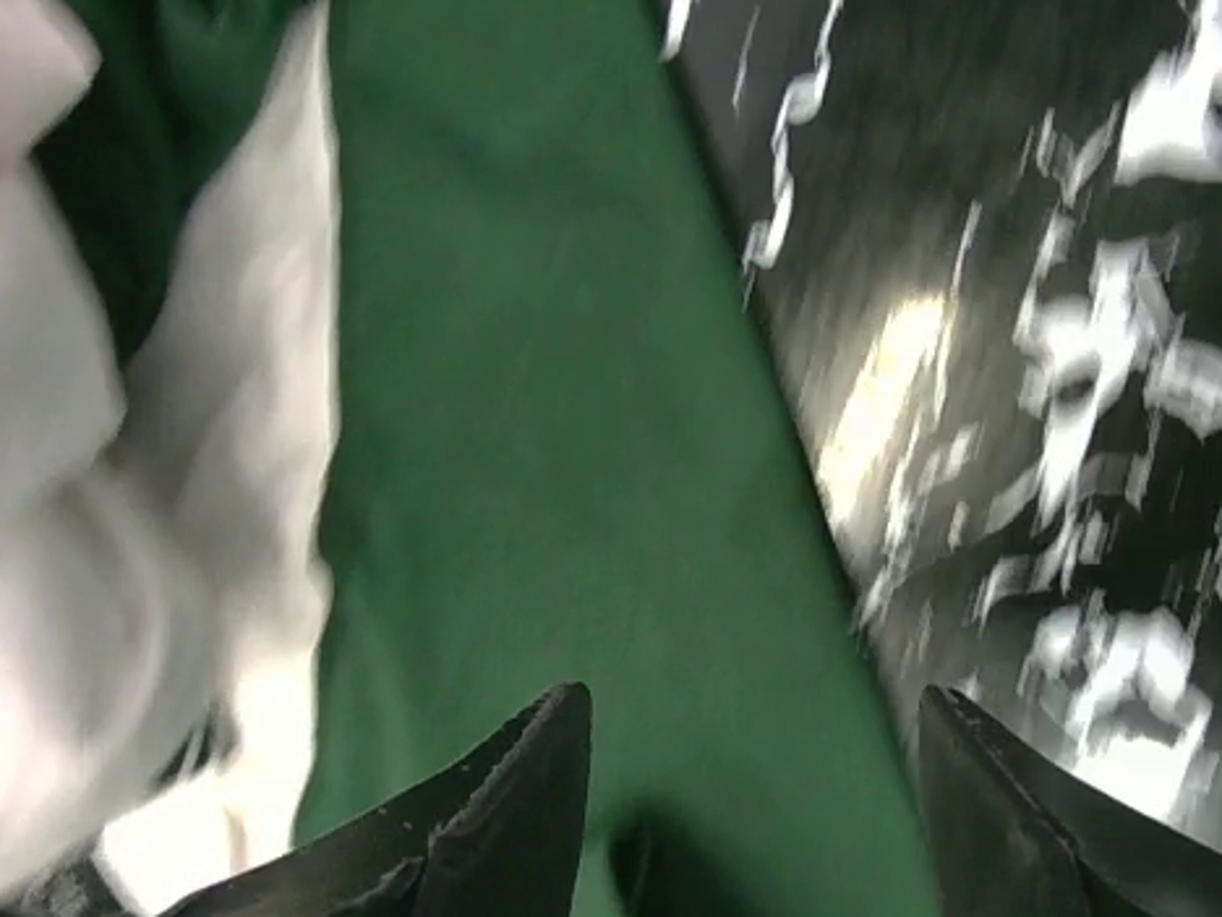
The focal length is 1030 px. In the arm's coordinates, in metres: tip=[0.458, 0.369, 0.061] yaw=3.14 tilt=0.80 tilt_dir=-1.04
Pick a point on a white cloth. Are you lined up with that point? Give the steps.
White cloth: pixel (63, 623)
Where the gripper would land if it went straight down: (864, 639)
Error right in the image ≈ -0.138 m
Error up in the image ≈ 0.003 m
Image right, in the arm's axes = (cos(yaw), sin(yaw)) = (cos(3.14), sin(3.14)) = (-1.000, 0.002)
Image up, in the arm's axes = (-sin(yaw), cos(yaw)) = (-0.002, -1.000)
Move = error right × image right + error up × image up = -0.138 × (-1.000, 0.002) + 0.003 × (-0.002, -1.000) = (0.138, -0.003) m
New position = tip + move = (0.458, 0.369) + (0.138, -0.003) = (0.596, 0.366) m
Distance to move = √(0.138² + (-0.003)²) = 0.138 m
Lined up (within 0.02 m)? 0.138 ≥ 0.02, so no
